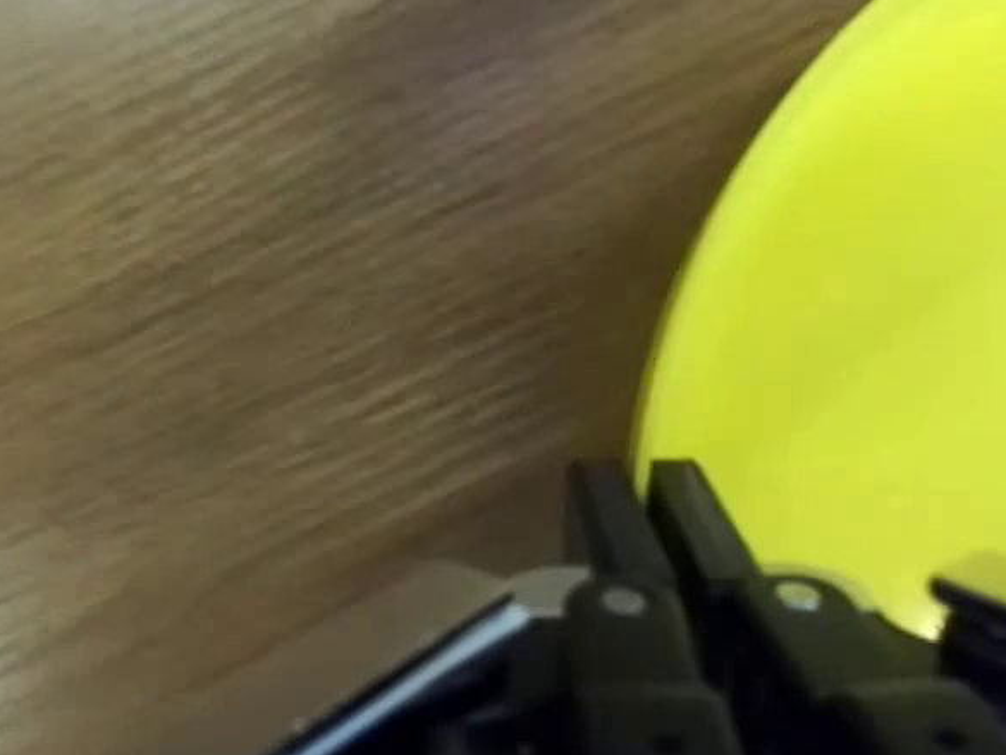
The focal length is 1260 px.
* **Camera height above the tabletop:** 21.6 cm
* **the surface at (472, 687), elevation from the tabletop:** 11.3 cm
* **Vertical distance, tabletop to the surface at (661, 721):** 12.7 cm
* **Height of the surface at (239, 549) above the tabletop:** 0.0 cm
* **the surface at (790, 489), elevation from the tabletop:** 3.2 cm
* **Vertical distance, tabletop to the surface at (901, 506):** 2.9 cm
